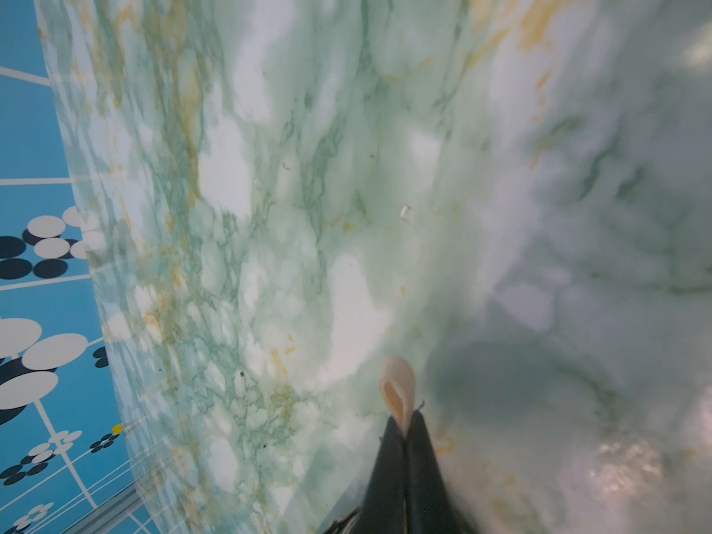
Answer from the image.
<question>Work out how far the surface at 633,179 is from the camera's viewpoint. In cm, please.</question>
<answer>5.4 cm.</answer>
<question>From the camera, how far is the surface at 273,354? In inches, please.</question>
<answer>6.4 in.</answer>
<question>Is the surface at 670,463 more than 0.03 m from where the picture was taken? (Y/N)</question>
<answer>Y.</answer>
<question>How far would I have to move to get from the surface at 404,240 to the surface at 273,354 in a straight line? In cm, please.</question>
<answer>10.3 cm.</answer>
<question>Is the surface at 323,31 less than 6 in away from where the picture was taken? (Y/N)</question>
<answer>Y.</answer>
